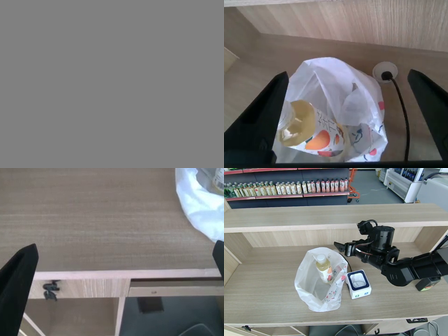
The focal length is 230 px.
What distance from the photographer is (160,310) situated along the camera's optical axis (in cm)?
103.9

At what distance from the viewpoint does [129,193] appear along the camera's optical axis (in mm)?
477

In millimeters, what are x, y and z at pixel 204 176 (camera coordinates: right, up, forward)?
(199, 164, 506)

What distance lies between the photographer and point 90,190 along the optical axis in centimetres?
47.8

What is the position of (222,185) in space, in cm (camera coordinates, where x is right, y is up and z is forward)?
(22.2, 13.3, 47.2)

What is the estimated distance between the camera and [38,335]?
0.862 meters

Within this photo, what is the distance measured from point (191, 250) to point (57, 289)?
248mm

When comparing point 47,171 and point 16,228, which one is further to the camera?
point 47,171

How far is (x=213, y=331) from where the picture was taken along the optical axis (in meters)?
1.003

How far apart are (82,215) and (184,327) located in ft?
2.603

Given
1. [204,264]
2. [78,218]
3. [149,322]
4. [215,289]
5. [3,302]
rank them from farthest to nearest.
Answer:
[149,322], [215,289], [78,218], [204,264], [3,302]

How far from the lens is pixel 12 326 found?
0.094 meters

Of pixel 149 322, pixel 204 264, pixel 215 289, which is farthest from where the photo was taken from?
pixel 149 322

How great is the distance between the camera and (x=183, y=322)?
1022mm

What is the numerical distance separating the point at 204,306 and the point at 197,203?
2.675 feet

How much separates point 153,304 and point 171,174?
681 mm

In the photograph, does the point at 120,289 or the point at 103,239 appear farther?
the point at 120,289

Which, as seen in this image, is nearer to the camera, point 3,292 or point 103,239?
point 3,292

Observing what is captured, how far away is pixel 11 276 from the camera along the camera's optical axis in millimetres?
98

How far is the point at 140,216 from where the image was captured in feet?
1.448

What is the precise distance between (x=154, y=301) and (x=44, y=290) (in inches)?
29.06

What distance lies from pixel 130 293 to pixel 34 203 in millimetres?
269

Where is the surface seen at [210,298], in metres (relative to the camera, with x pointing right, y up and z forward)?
(0.470, -0.223, 1.093)
